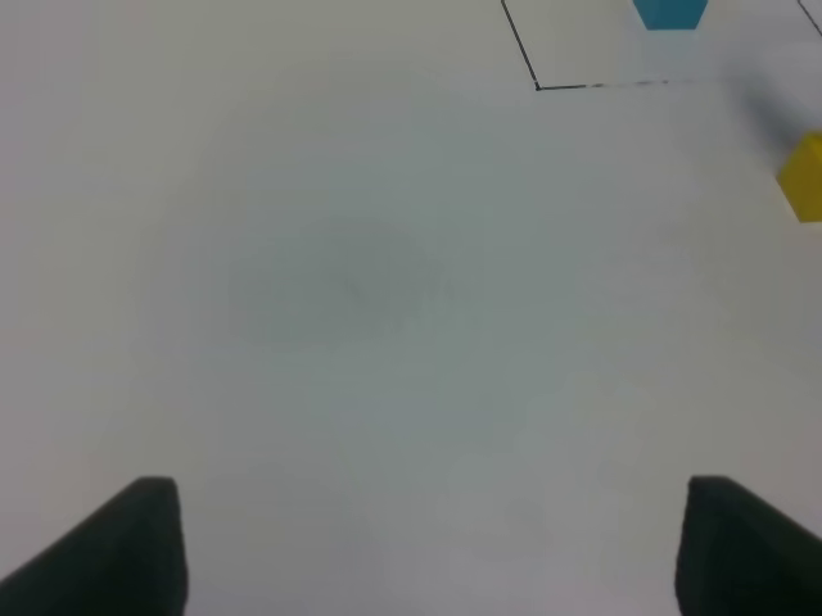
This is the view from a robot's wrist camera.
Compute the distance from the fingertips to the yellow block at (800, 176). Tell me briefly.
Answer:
Approximately 42.9 centimetres.
